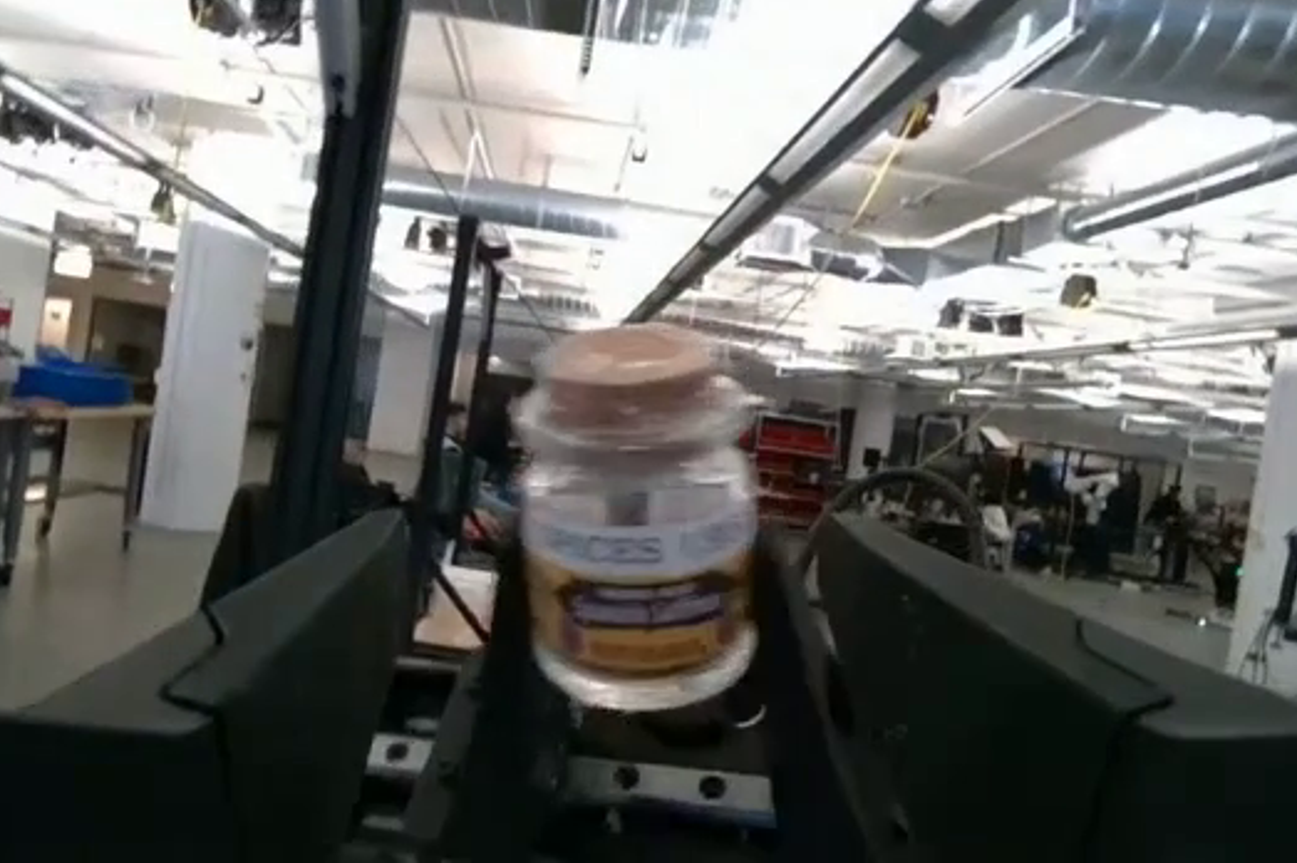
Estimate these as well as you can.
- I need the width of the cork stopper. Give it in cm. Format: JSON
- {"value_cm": 2.8}
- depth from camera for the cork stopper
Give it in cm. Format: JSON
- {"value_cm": 12.8}
